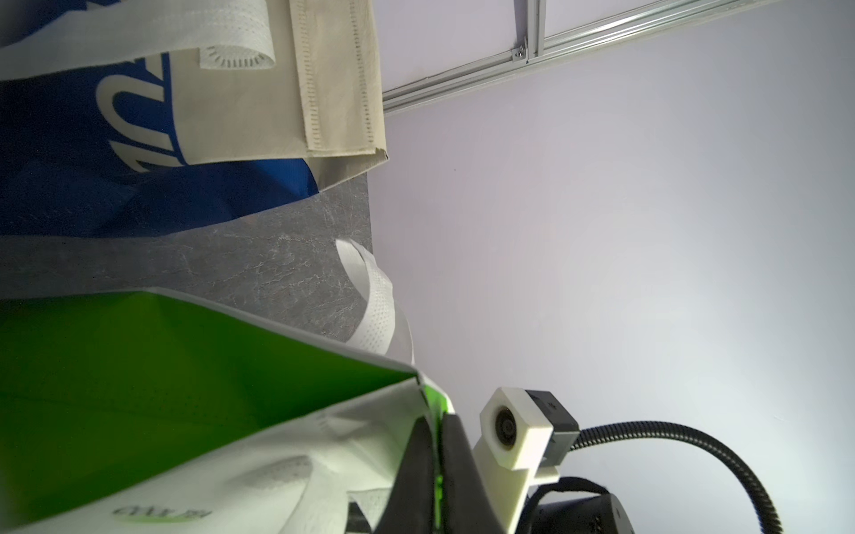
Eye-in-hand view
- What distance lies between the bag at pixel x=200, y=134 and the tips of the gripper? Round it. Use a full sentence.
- The bag at pixel x=200, y=134 sits 15 centimetres from the gripper's fingertips.
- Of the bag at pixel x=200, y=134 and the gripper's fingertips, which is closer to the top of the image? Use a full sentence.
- The bag at pixel x=200, y=134 is closer to the top edge than the gripper's fingertips.
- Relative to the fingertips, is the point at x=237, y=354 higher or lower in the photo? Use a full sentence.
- In the photo, the point at x=237, y=354 appears higher than the fingertips.
